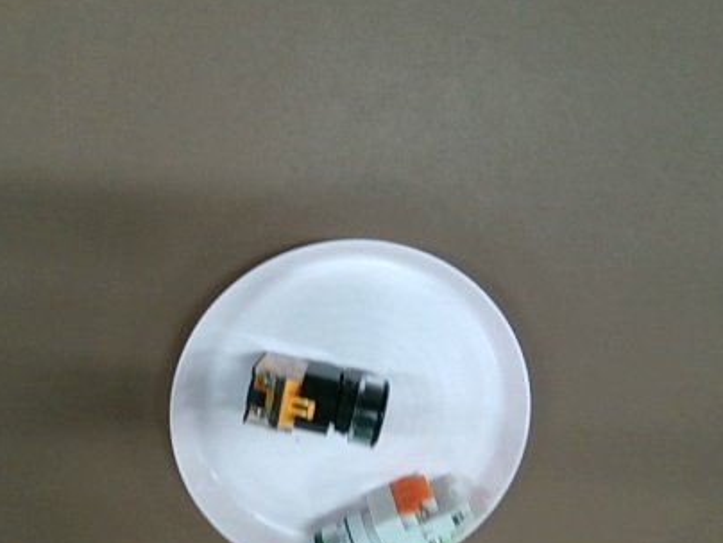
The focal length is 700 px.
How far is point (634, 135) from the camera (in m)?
0.336
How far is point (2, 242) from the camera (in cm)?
34.0
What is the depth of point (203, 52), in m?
0.319
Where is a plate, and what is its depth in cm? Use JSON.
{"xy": [385, 309], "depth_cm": 35.2}
